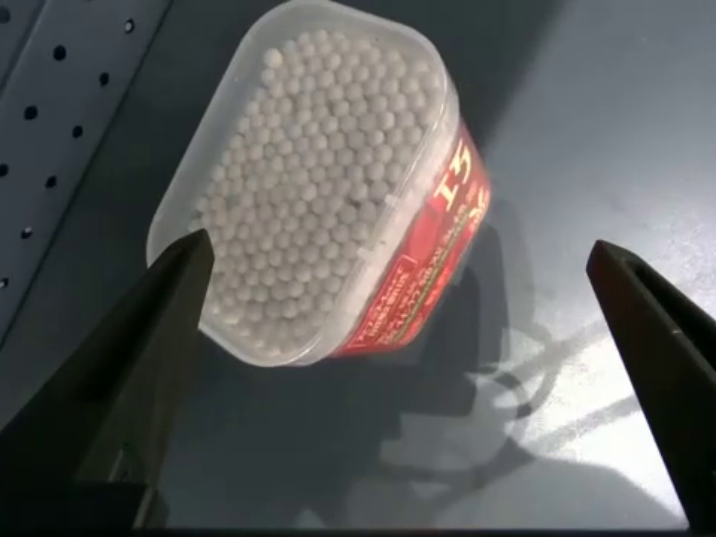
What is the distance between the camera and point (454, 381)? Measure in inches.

About 6.6in from the camera.

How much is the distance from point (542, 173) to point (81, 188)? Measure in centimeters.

17.0cm or so.

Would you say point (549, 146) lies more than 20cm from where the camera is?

No.

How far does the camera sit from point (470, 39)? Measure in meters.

That's 0.167m.

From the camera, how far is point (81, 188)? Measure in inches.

Looks like 7.6in.

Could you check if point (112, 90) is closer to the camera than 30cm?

Yes.

